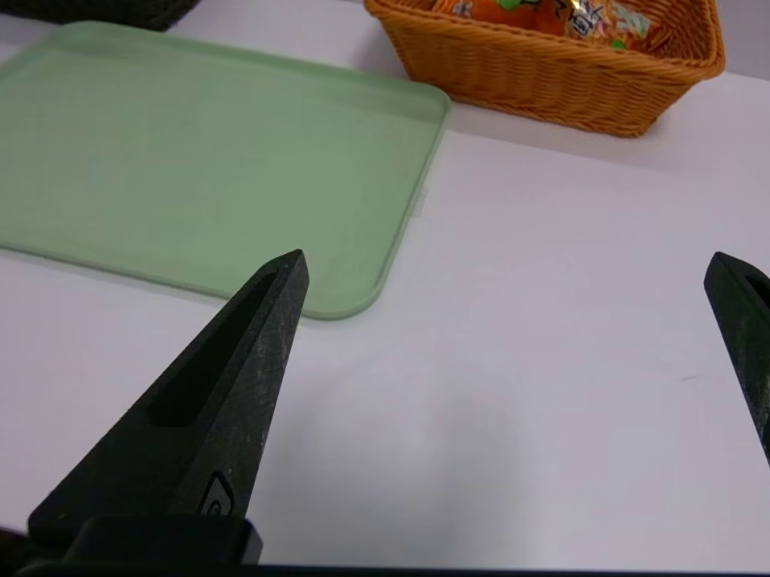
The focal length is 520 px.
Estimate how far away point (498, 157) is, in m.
0.43
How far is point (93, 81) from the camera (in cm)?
44.7
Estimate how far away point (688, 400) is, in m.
0.31
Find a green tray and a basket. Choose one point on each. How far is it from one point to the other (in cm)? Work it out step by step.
Green tray: at (161, 157), depth ≈ 39.6 cm
Basket: at (529, 73), depth ≈ 42.4 cm
Offset in the image plane ≈ 29.5 cm
Depth offset = 42.4 − 39.6 = 2.8 cm
Total distance = √(offset in the image plane² + depth offset²) = √(29.5² + 2.8²) = 29.6 cm
